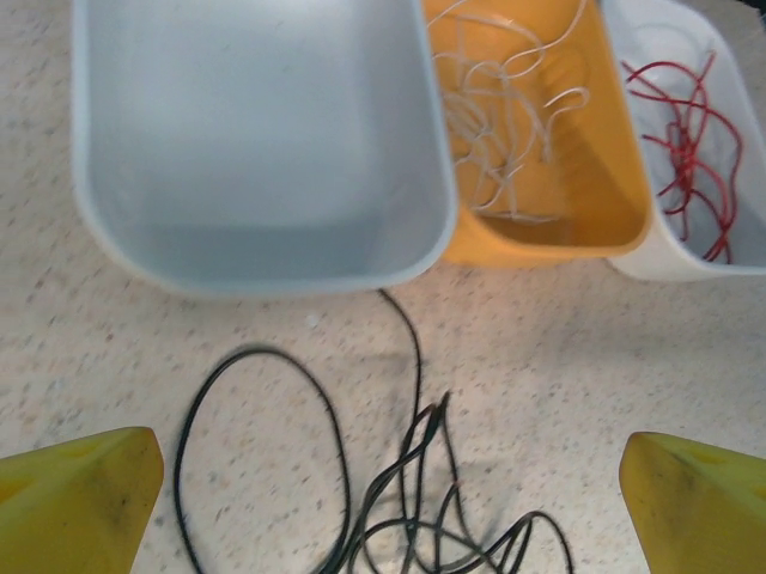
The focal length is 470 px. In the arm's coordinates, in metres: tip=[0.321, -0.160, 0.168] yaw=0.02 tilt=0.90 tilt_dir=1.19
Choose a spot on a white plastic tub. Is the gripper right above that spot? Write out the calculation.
White plastic tub: at (261, 154)
Spot straight below the gripper: (252, 449)
Error right in the picture ≈ -0.012 m
Error up in the picture ≈ 0.159 m
Picture right, in the arm's axes = (cos(yaw), sin(yaw)) = (cos(0.02), sin(0.02)) = (1.000, 0.020)
Picture up, in the arm's axes = (-sin(yaw), cos(yaw)) = (-0.020, 1.000)
Move = error right · picture right + error up · picture up = -0.012 · (1.000, 0.020) + 0.159 · (-0.020, 1.000) = (-0.015, 0.159) m
New position = tip + move = (0.321, -0.160) + (-0.015, 0.159) = (0.306, -0.001) m
Distance to move = √((-0.015)² + 0.159²) = 0.160 m
Lined up (within 0.02 m)? 0.160 ≥ 0.02, so no
